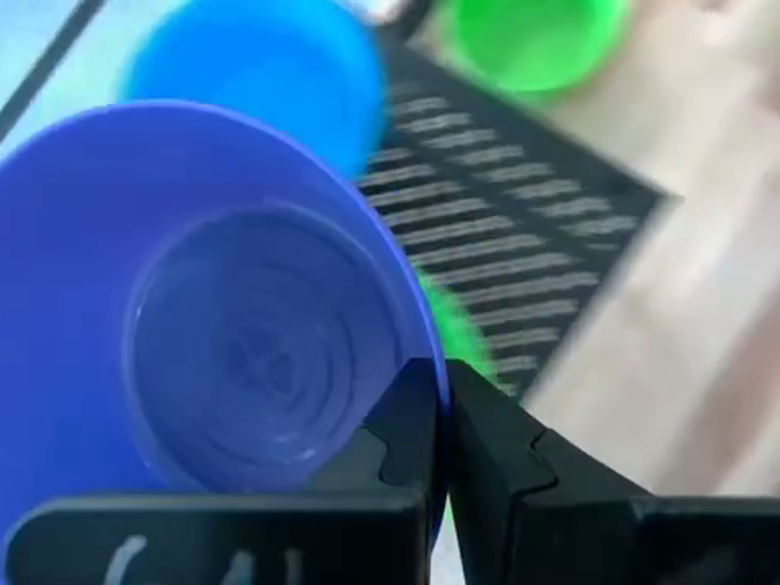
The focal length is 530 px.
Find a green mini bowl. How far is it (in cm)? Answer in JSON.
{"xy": [528, 46], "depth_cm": 41.4}
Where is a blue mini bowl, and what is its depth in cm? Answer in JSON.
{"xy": [275, 59], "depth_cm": 25.6}
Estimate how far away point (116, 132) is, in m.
0.11
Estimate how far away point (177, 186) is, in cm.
12.9
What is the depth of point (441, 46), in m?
0.42
